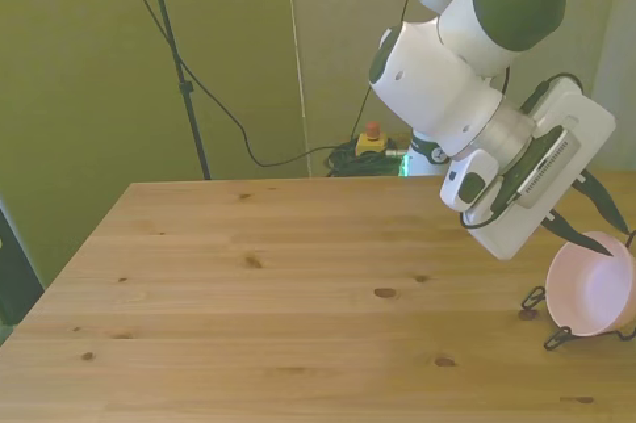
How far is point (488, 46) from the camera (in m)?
0.530
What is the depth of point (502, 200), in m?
0.568
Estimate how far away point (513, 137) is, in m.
0.529
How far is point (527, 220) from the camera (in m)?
0.570
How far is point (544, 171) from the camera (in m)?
0.562
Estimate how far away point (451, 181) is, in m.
0.582
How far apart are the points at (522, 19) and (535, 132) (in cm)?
12.0
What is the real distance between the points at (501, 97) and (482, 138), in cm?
5.6
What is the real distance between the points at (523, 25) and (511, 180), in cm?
15.8
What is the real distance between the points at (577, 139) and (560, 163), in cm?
3.1
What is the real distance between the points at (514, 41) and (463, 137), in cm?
10.5
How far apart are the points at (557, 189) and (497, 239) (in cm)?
8.5
